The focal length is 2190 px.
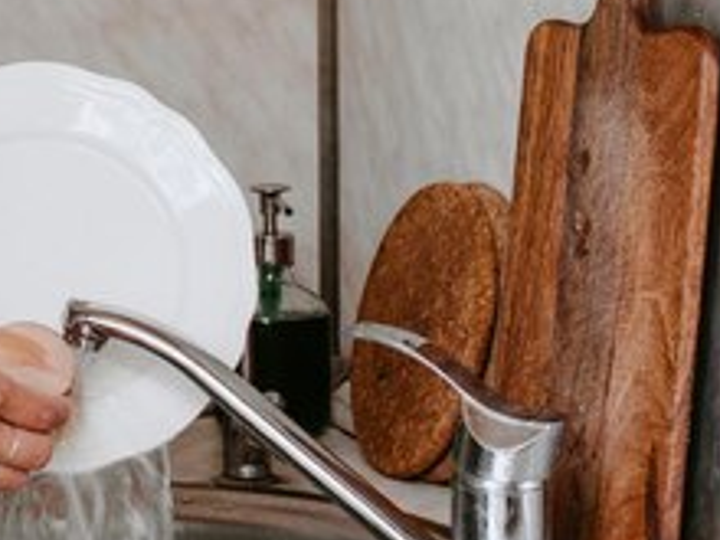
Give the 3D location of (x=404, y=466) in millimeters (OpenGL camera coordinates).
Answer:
(30, -137, -1557)

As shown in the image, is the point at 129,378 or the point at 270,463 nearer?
the point at 129,378

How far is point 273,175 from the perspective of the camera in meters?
1.93

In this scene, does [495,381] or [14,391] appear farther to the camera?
[495,381]

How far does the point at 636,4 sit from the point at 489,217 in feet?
0.84

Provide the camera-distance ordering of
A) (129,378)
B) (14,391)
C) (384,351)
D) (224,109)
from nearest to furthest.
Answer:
1. (14,391)
2. (129,378)
3. (384,351)
4. (224,109)

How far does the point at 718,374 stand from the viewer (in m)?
1.23

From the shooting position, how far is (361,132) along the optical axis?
1889 mm

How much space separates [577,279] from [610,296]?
0.14ft

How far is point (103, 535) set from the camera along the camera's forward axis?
4.75 ft

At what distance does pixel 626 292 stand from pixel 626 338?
26mm

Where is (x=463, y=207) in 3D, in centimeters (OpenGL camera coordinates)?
(7, 4, -153)

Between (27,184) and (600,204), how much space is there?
1.18 feet

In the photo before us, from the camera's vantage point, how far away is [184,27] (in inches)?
74.7

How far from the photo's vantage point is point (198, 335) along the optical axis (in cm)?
138

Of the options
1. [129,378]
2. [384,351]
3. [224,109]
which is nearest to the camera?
[129,378]

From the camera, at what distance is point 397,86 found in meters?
1.82

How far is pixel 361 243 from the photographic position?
1.89 m

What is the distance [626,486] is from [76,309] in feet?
1.08

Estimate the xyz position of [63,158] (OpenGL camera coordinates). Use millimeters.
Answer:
(-189, 71, -1390)

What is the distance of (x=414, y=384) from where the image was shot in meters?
1.56

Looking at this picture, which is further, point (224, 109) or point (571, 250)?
point (224, 109)

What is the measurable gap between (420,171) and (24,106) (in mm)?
466
